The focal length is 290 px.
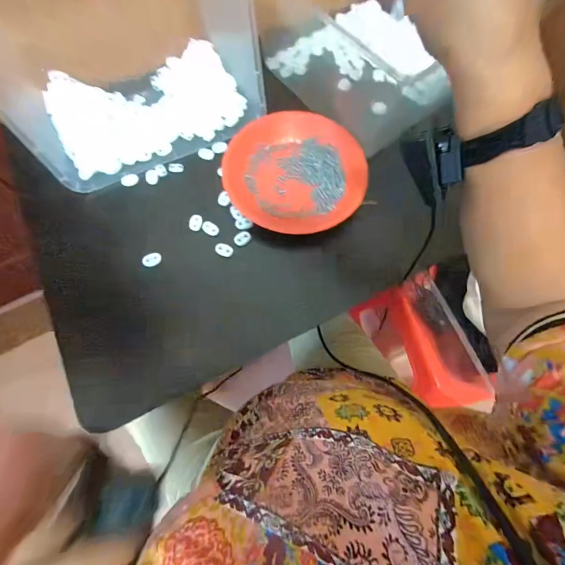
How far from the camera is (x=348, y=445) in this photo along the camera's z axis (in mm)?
214

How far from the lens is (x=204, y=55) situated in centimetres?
44.7

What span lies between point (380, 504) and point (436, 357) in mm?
530

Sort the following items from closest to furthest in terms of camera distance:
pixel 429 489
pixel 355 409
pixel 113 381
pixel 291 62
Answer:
1. pixel 429 489
2. pixel 355 409
3. pixel 113 381
4. pixel 291 62

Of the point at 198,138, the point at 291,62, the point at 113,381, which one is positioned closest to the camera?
the point at 113,381

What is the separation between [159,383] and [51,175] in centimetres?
30.9

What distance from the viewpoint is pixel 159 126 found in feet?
1.419

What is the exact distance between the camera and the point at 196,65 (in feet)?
1.466

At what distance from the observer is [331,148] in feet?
1.367

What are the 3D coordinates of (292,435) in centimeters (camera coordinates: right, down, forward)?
(0.9, 13.4, 25.3)

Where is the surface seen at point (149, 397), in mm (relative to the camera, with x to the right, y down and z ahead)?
(-188, 163, 409)

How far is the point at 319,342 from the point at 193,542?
36.2 cm

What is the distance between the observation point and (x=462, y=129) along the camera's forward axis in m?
0.215

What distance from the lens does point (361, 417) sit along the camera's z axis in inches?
9.29

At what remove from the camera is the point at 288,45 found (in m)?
0.490

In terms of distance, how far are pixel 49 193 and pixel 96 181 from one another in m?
0.064

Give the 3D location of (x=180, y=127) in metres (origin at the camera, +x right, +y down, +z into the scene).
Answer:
(-0.153, -0.231, 0.432)

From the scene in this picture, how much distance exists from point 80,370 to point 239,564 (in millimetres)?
290

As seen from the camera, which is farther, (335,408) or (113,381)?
(113,381)

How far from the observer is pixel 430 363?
63.6 centimetres

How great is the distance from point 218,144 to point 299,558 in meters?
0.464

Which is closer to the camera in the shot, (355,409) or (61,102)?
(355,409)

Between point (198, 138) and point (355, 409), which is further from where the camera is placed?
point (198, 138)
